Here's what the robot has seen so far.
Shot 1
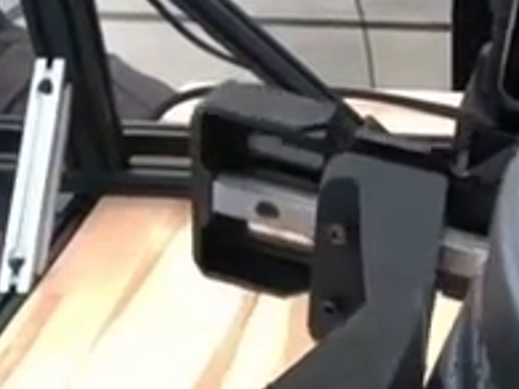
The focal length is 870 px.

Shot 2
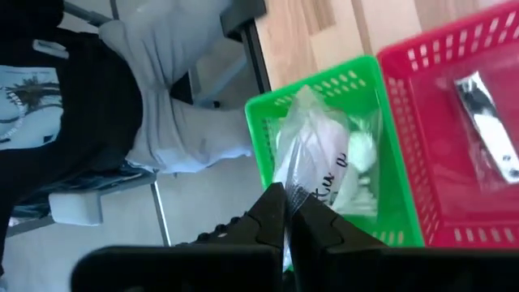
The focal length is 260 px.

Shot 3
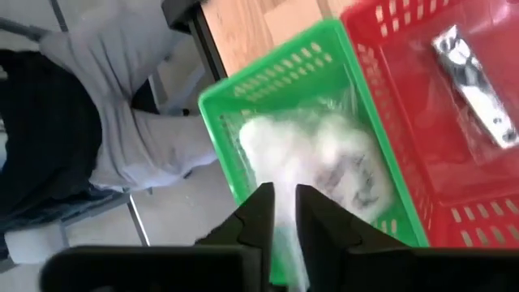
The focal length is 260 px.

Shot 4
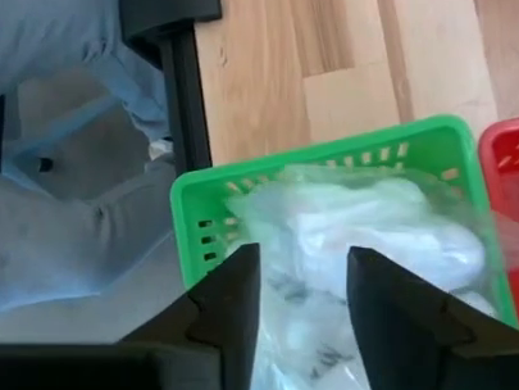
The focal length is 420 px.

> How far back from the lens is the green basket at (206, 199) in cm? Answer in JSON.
{"result_cm": 17.1}
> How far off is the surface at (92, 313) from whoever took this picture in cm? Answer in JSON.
{"result_cm": 112.0}
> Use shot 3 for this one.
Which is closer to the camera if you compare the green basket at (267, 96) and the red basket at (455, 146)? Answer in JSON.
{"result": "red basket"}
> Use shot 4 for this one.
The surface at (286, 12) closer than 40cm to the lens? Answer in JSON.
{"result": true}
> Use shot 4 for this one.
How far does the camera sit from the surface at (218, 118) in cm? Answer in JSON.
{"result_cm": 22.0}
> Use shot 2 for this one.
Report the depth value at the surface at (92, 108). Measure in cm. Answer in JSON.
{"result_cm": 63.4}
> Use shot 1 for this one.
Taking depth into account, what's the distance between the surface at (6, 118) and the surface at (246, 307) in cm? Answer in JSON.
{"result_cm": 29.5}
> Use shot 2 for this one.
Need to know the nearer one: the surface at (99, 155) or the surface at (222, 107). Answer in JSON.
{"result": "surface at (99, 155)"}
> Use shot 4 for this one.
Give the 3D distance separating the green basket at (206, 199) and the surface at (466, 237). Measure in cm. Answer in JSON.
{"result_cm": 9.7}
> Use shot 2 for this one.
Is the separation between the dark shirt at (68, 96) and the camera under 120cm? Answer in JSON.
{"result": true}
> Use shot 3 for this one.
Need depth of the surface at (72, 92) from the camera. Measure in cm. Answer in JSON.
{"result_cm": 62.8}
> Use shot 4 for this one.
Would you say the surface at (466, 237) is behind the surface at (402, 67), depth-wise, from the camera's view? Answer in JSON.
{"result": false}
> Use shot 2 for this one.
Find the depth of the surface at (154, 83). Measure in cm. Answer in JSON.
{"result_cm": 74.4}
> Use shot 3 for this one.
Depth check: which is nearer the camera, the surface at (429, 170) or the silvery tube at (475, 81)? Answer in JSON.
{"result": "silvery tube at (475, 81)"}
